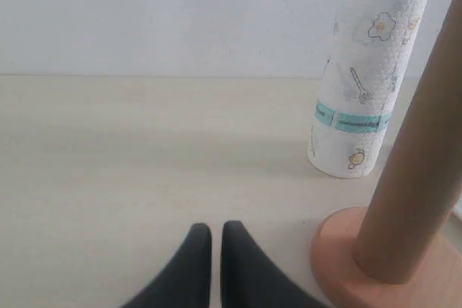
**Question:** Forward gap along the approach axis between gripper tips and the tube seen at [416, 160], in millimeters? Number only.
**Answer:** 132

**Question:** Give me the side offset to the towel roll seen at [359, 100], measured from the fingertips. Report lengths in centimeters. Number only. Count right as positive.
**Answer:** 14.5

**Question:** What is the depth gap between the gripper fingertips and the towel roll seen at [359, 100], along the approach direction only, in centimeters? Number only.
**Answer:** 28.6

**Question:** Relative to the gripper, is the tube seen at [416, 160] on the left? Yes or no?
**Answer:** no

